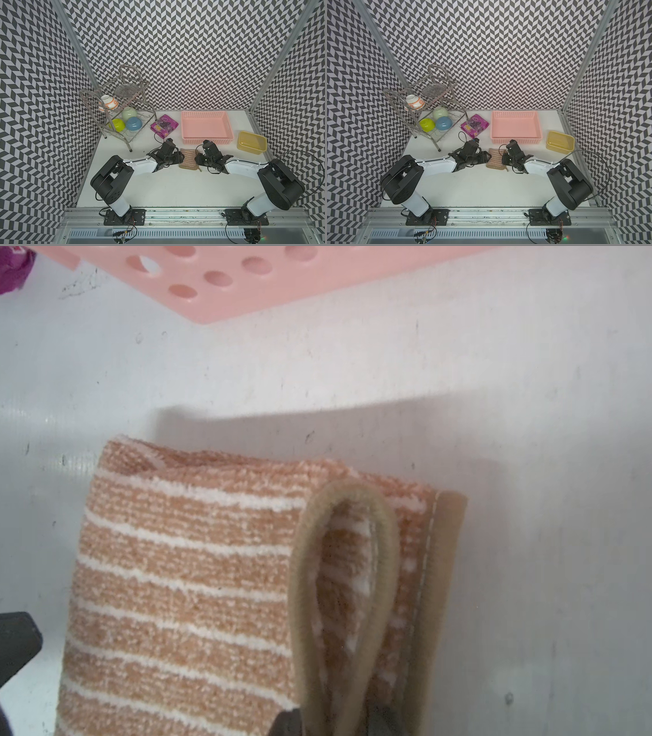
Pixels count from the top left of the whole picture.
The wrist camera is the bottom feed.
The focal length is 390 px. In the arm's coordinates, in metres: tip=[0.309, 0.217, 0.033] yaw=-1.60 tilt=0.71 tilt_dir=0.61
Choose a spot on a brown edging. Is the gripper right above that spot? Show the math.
Brown edging: at (443, 596)
Spot straight below the gripper: (309, 718)
Offset right in the picture ≈ 0.030 m
Offset up in the picture ≈ 0.028 m
Picture right, in the arm's axes = (cos(yaw), sin(yaw)) = (cos(-1.60), sin(-1.60)) = (-0.029, -1.000)
Picture up, in the arm's axes = (-sin(yaw), cos(yaw)) = (1.000, -0.029)
Move = offset right × picture right + offset up × picture up = 0.030 × (-0.029, -1.000) + 0.028 × (1.000, -0.029) = (0.027, -0.031) m
Goal = tip + move = (0.309, 0.217) + (0.027, -0.031) = (0.336, 0.186) m
Length of the move = √(0.027² + (-0.031)²) = 0.041 m
Lined up (within 0.02 m)? 0.041 ≥ 0.02, so no
